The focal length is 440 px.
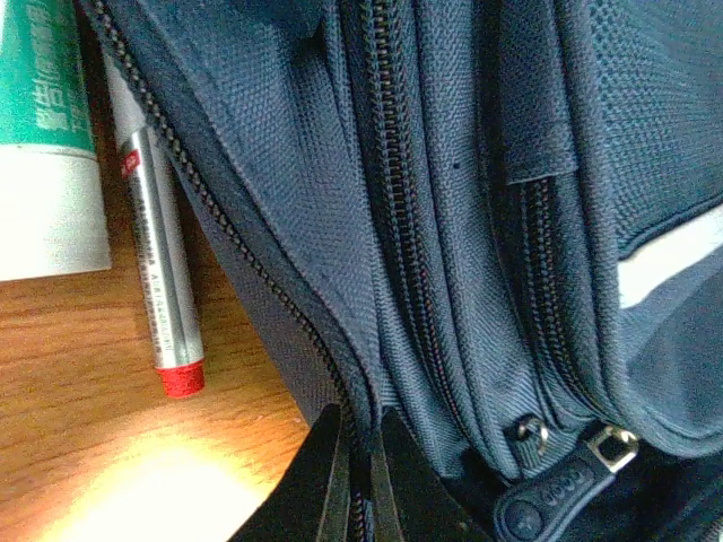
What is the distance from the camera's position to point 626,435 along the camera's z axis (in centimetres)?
10.4

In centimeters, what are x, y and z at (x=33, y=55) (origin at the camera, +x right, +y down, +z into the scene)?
(-5.2, -3.5, 7.1)

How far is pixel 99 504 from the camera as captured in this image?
3.74 inches

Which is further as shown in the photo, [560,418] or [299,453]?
[560,418]

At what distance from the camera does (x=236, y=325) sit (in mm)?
116

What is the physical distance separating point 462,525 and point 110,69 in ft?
0.33

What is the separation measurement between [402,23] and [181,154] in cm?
4.0

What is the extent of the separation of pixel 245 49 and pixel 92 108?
4.5 cm

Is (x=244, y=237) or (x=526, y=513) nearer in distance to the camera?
(x=244, y=237)

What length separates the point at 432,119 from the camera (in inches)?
2.97

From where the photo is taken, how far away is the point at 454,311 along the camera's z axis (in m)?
0.09

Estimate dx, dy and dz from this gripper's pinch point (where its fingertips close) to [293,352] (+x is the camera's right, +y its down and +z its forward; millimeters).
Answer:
(-15, -17, 1)

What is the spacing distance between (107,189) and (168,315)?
0.03 metres

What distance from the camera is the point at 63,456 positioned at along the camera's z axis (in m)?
0.09

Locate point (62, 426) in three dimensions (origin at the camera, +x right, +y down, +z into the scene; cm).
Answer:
(-6.1, 3.2, 9.1)

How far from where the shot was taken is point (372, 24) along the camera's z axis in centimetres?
6.9

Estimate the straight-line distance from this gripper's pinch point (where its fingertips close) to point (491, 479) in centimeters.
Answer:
4.0

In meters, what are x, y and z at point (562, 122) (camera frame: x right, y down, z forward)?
(0.033, -0.024, 0.070)

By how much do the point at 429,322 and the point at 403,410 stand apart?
0.03 meters

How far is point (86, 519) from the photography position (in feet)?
0.31

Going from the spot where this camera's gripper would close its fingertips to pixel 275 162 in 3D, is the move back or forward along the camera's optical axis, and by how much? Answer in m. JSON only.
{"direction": "back", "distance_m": 0.026}

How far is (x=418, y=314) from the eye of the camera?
9.0 centimetres

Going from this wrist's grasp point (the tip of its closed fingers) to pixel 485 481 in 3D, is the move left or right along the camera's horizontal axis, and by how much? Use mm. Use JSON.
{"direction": "right", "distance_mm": 31}

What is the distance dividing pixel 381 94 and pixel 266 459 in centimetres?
9.9

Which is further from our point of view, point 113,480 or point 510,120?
point 113,480
